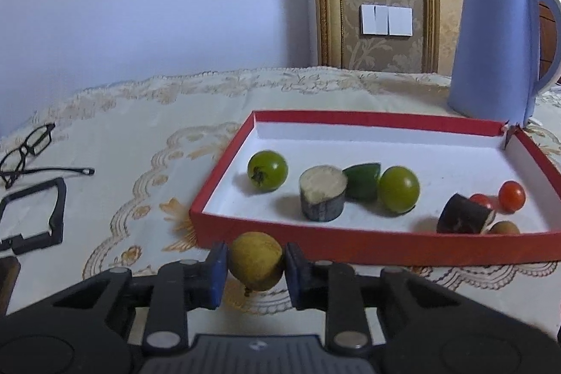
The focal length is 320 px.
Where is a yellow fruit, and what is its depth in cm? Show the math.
Pixel: (256, 256)
Edges: (256, 232), (256, 290)
Size in the image = 290 − 232 = 58 px
Real size ≈ 2.5 cm
Distance = focal length × real size ÷ size in the image = 320 × 2.5 ÷ 58 = 13.8 cm
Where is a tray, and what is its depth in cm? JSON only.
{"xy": [463, 155], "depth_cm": 30.1}
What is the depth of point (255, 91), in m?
0.533
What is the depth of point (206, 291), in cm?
9.6
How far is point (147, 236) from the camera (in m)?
0.234
